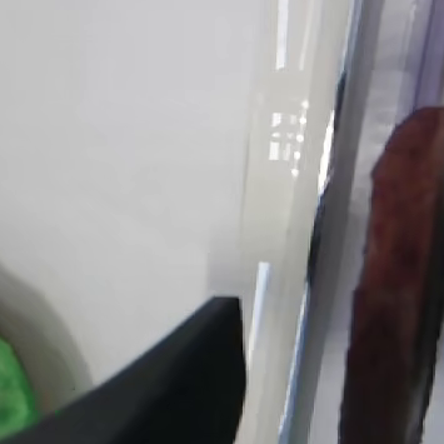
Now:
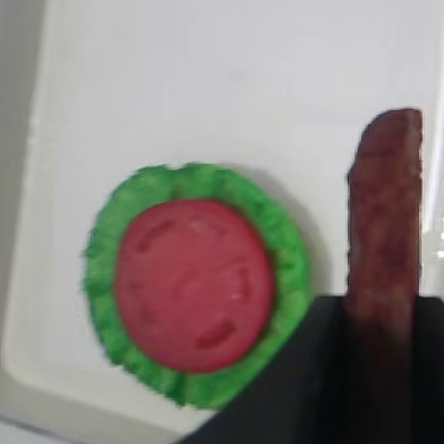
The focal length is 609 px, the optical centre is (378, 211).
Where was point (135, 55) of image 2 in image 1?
out of view
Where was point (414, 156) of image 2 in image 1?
moved
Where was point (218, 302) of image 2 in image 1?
out of view
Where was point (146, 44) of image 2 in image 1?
out of view
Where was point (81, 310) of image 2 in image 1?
out of view
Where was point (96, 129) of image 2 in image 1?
out of view
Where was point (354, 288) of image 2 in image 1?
moved
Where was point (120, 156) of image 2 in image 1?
out of view
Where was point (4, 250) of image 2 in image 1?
out of view
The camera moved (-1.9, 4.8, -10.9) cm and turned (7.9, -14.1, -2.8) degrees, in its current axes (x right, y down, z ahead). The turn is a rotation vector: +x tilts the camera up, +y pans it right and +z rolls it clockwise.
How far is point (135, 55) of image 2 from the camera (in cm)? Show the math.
In image 1: out of view, so can't triangulate
Estimated depth ≈ 32.4 cm
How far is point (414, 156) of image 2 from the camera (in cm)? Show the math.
In image 1: it moved, so can't triangulate
Estimated depth ≈ 11.6 cm
